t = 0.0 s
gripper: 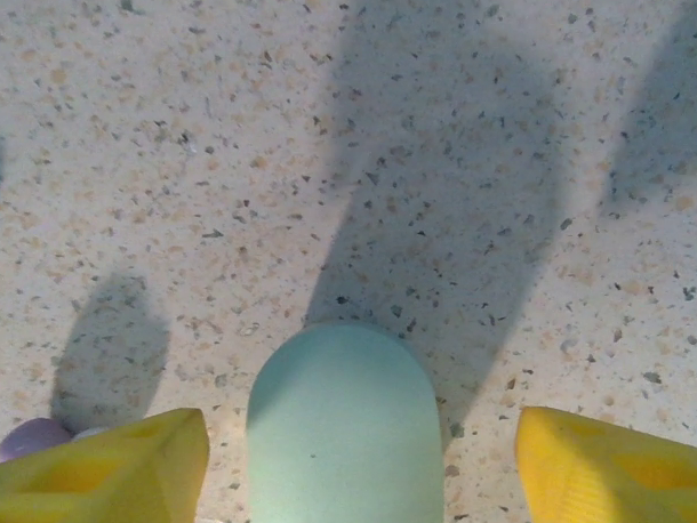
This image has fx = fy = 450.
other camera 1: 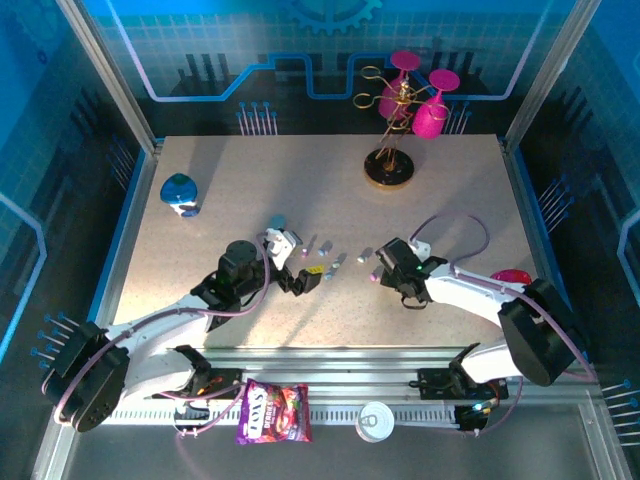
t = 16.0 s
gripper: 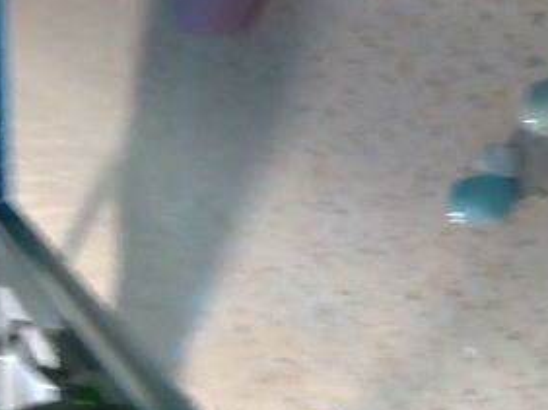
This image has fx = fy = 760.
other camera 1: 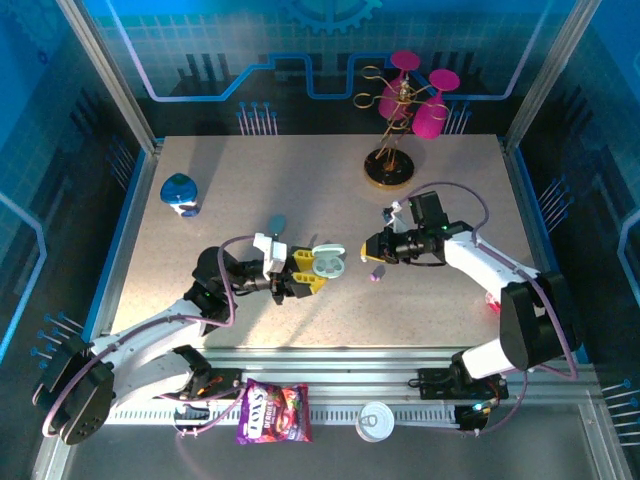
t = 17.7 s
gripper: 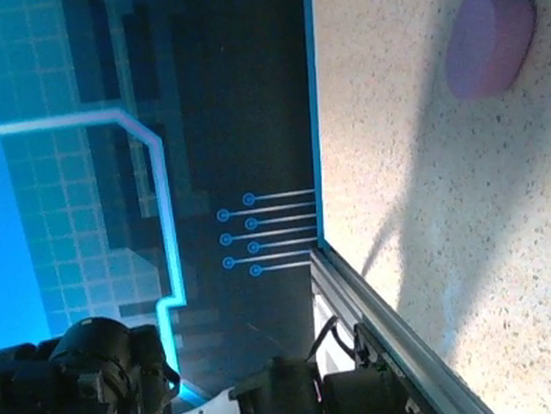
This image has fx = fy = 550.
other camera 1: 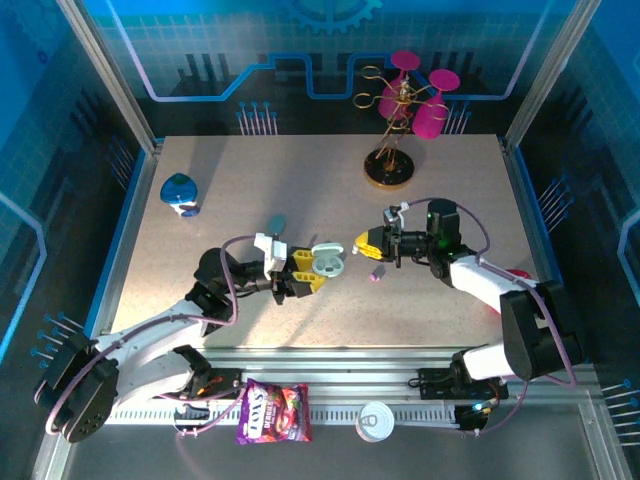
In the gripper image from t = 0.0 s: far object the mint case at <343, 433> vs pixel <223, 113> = Pixel <223, 113>
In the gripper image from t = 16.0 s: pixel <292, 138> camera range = 12.3in
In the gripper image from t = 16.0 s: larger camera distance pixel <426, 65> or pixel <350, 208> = Pixel <350, 208>
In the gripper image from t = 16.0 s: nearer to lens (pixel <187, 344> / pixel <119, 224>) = Pixel <187, 344>
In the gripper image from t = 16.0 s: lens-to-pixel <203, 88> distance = 14.7in
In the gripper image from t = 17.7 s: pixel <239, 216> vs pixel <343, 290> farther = Pixel <239, 216>
